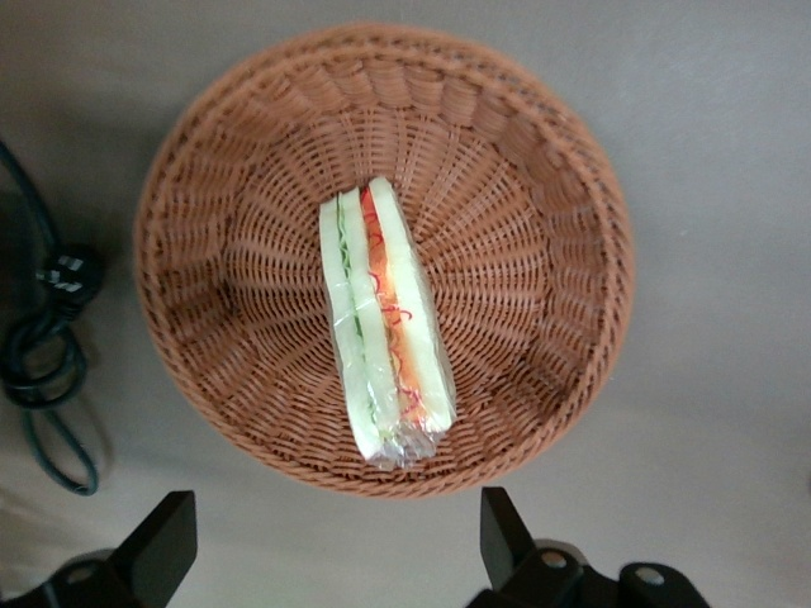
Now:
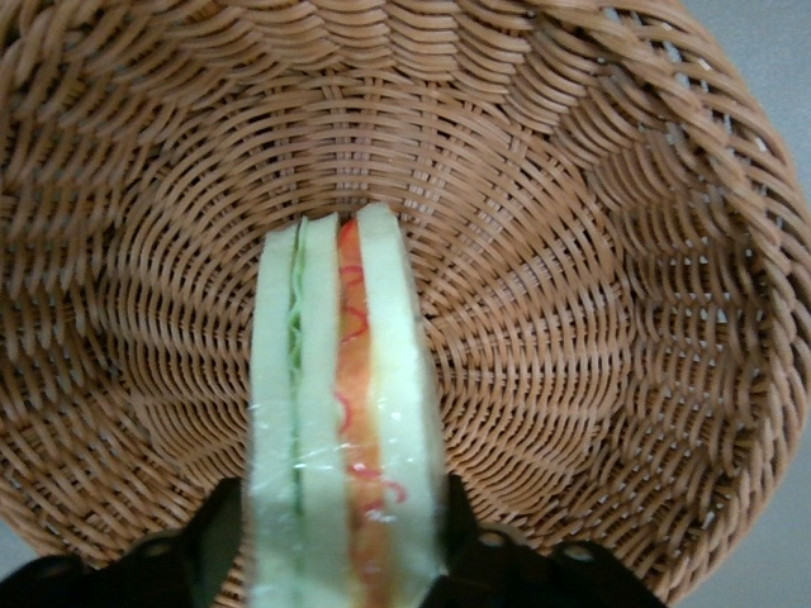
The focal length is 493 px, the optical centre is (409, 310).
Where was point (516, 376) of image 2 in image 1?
[477, 273]
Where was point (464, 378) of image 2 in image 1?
[445, 279]
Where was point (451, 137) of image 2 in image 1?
[415, 136]
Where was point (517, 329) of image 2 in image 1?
[472, 243]
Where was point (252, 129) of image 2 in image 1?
[305, 149]
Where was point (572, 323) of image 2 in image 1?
[504, 235]
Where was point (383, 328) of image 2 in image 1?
[390, 239]
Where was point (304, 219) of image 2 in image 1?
[340, 193]
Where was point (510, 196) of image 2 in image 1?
[453, 165]
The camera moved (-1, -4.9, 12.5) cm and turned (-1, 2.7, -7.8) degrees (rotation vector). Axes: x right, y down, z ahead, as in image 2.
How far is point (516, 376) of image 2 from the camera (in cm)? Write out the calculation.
Same point in image 1: (477, 273)
Lens distortion: small
Without the rotation = (477, 273) rotated by (1, -2.7, 7.8) degrees = (459, 273)
Parallax in y = 273 - 376 = -103 px
Pixels from centre = 273 - 310 = -37 px
Depth = (focal length · move down - pixels from centre · move ahead) / parallax = (493 · (-4.9) - (-37) · 12.5) / (-103) = (-2415.7 - (-462.5)) / (-103) = -1953.2 / (-103) = 19.0 cm
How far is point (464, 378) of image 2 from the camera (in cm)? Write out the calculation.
Same point in image 1: (445, 279)
Lens distortion: small
Without the rotation = (445, 279) rotated by (1, -2.7, 7.8) degrees = (426, 274)
Parallax in y = 274 - 378 = -104 px
Pixels from centre = 274 - 310 = -36 px
Depth = (focal length · move down - pixels from centre · move ahead) / parallax = (493 · (-4.9) - (-36) · 12.5) / (-104) = (-2415.7 - (-450)) / (-104) = -1965.7 / (-104) = 18.9 cm
